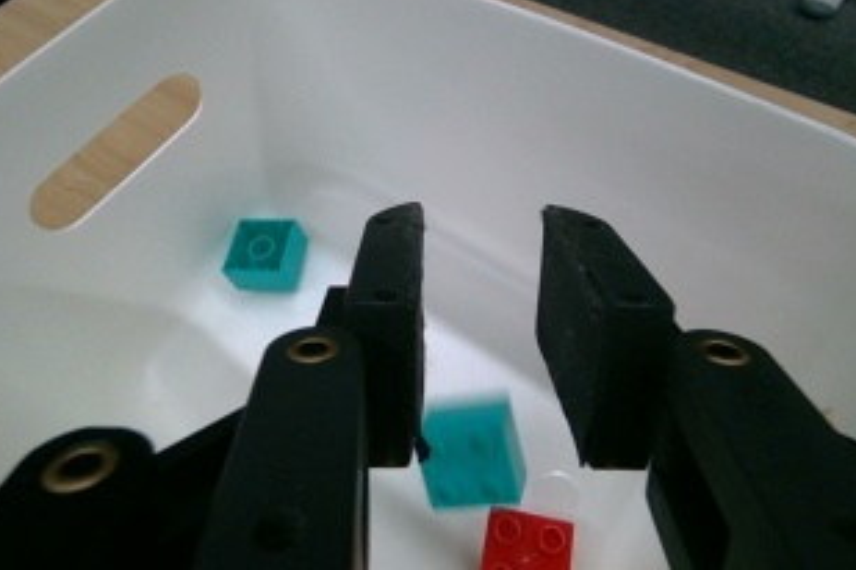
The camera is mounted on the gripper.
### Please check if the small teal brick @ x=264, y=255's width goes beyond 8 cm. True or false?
false

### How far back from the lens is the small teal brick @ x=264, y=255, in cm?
29.9 cm

